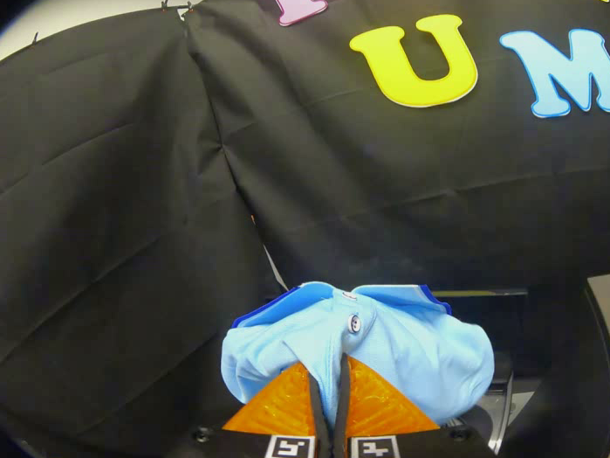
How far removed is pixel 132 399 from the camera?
1.718 ft

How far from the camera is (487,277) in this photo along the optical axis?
29.59 inches

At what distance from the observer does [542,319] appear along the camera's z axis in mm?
688

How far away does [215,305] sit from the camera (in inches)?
30.81

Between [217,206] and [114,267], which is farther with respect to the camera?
[217,206]

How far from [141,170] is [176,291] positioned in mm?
390

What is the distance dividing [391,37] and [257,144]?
54.9 cm

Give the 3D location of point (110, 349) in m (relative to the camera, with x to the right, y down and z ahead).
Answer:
(-0.501, 0.325, 0.531)

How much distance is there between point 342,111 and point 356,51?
0.739ft

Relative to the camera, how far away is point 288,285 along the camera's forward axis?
0.985 m

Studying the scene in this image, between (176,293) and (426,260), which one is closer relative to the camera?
(176,293)

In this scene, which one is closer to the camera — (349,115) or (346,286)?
(349,115)

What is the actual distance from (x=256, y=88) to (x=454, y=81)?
57.6 cm

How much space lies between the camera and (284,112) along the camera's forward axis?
78.8cm

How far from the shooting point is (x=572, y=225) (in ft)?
1.807

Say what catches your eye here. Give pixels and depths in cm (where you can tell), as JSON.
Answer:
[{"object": "garment", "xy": [380, 349]}, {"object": "booth wall", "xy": [119, 183], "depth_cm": 63.0}]

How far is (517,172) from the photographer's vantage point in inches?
23.72

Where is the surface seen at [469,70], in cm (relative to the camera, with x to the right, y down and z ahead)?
(41.6, -50.1, 55.7)
